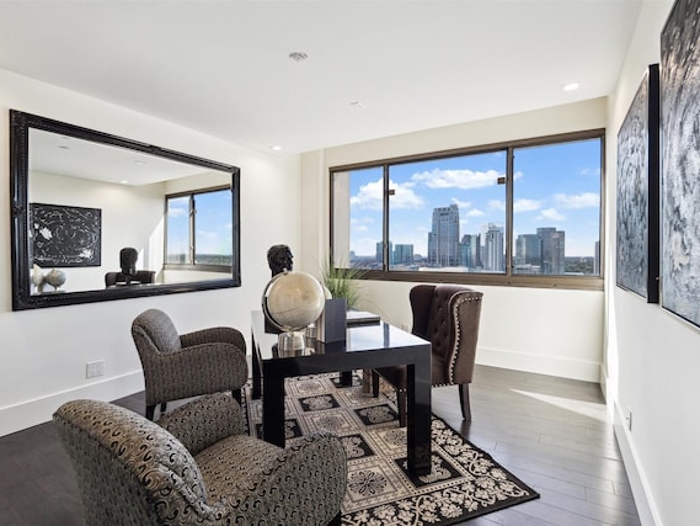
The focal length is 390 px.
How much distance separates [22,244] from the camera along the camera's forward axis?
266 centimetres

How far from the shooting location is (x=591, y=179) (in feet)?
12.1

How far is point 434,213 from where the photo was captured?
4.57 meters

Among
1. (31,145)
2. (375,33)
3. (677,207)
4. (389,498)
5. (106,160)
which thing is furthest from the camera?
(106,160)

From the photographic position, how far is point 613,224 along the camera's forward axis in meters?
2.90

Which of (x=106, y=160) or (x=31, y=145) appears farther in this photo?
(x=106, y=160)

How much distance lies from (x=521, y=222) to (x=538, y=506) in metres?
2.80

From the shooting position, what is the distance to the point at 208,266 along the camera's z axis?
4.17 m

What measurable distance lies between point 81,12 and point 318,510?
2.53 m

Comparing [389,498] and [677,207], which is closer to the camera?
[677,207]

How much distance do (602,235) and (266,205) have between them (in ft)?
11.9

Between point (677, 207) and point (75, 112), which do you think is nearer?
point (677, 207)

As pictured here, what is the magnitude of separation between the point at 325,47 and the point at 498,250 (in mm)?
2742

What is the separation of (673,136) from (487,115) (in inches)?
96.7

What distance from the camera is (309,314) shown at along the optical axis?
195 centimetres

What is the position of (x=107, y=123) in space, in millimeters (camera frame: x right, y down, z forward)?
(-1986, -1140, 3196)

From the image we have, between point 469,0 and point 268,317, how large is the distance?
1.87 m

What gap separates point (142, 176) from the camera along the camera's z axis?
3.51 meters

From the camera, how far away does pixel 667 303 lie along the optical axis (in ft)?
4.61

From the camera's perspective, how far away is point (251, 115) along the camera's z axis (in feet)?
11.5

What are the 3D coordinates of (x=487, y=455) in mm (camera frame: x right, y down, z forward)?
(804, 1119, 2283)

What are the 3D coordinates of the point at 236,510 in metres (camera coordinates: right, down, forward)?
(-0.29, 0.63, 1.00)

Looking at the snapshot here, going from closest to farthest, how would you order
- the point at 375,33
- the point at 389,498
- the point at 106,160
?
the point at 389,498, the point at 375,33, the point at 106,160
